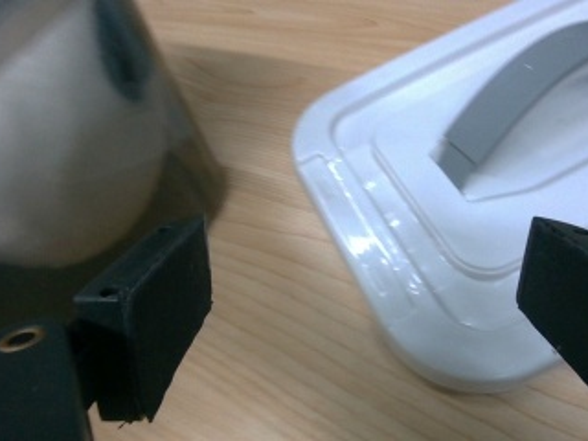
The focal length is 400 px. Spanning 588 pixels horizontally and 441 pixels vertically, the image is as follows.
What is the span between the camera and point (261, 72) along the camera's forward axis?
26.4 centimetres

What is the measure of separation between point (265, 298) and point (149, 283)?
0.114 metres

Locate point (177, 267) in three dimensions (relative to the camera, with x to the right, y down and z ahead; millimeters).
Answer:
(-24, 10, 84)

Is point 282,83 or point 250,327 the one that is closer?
point 250,327

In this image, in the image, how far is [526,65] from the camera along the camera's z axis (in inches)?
6.14

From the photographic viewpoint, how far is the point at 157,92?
0.165 meters

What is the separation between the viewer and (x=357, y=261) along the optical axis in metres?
0.171

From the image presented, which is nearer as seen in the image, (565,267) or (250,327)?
(565,267)

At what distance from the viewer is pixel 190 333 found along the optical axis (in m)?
0.090

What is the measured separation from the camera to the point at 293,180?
8.37 inches

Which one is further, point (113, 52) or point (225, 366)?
point (225, 366)

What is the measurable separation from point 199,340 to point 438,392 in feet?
0.339

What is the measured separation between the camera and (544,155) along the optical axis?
0.173 m

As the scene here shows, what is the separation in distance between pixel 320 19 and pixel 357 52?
4.7cm

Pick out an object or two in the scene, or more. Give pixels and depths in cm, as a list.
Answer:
- grey handle [542, 83]: 14.9 cm

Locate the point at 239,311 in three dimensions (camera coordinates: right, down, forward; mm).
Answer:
(-24, 41, 183)

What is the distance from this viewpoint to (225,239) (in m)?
0.205

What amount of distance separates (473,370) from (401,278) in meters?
0.043
